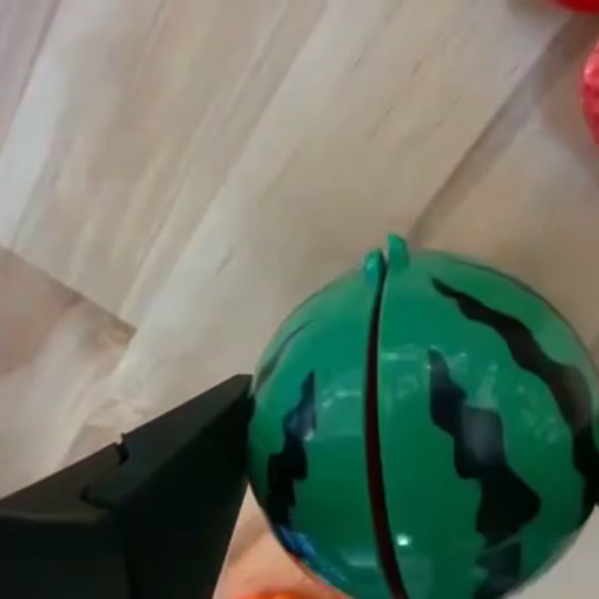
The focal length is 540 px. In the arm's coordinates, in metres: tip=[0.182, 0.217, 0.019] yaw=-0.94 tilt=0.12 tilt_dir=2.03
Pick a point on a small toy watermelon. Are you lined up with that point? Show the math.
Small toy watermelon: at (426, 421)
Where the gripper would land: (415, 399)
Offset right in the picture ≈ 0.003 m
Offset up in the picture ≈ 0.014 m (as if seen from straight overhead; perspective puts the point's pixel below the landing spot)
Picture right, in the arm's axes = (cos(yaw), sin(yaw)) = (cos(-0.94), sin(-0.94)) = (0.590, -0.808)
Picture up, in the arm's axes = (-sin(yaw), cos(yaw)) = (0.808, 0.590)
Move = offset right * picture right + offset up * picture up = 0.003 * (0.590, -0.808) + 0.014 * (0.808, 0.590) = (0.013, 0.006) m
New position = tip + move = (0.182, 0.217) + (0.013, 0.006) = (0.195, 0.223) m
Distance to move = sqrt(0.013^2 + 0.006^2) = 0.014 m
Lined up (within 0.02 m)? 0.014 < 0.02, so yes
